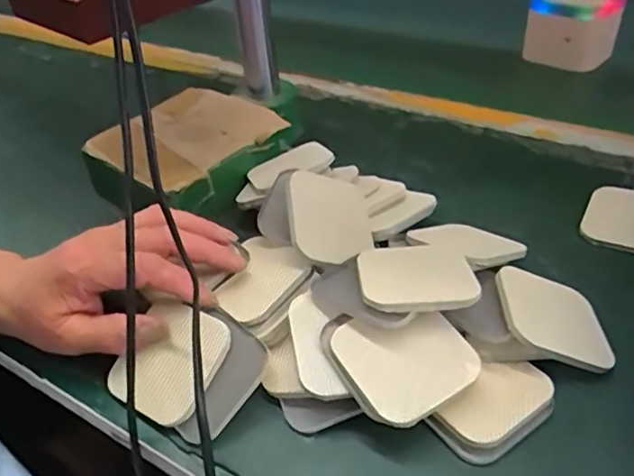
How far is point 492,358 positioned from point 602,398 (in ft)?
0.199

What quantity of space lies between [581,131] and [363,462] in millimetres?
388

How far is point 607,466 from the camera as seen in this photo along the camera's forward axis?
0.278 m

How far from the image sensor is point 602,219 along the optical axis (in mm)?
408

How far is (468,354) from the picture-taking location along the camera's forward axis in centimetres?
30.4

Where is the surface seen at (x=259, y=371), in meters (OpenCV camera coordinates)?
(-0.033, 0.077, 0.325)

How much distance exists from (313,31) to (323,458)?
66.7 centimetres

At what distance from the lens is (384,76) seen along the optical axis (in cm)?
74.2

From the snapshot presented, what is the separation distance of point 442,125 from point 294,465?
0.369 metres

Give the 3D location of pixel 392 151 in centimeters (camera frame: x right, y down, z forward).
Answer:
(6.9, -7.9, 52.2)

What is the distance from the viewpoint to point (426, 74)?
71.5cm

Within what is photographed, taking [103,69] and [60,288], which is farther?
[103,69]

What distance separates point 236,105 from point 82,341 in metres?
0.261

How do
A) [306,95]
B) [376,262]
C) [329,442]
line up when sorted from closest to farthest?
1. [329,442]
2. [376,262]
3. [306,95]

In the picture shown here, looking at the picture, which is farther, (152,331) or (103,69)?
(103,69)

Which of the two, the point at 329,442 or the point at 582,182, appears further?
the point at 582,182

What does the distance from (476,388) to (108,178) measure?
33.5 cm

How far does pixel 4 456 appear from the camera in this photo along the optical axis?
42.1 cm

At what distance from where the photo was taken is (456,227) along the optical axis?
0.415 m

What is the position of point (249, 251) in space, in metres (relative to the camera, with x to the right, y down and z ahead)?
(-0.046, 0.009, 0.384)

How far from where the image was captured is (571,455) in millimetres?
285

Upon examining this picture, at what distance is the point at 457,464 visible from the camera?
28.9cm

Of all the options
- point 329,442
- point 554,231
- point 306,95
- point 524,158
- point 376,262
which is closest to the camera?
point 329,442
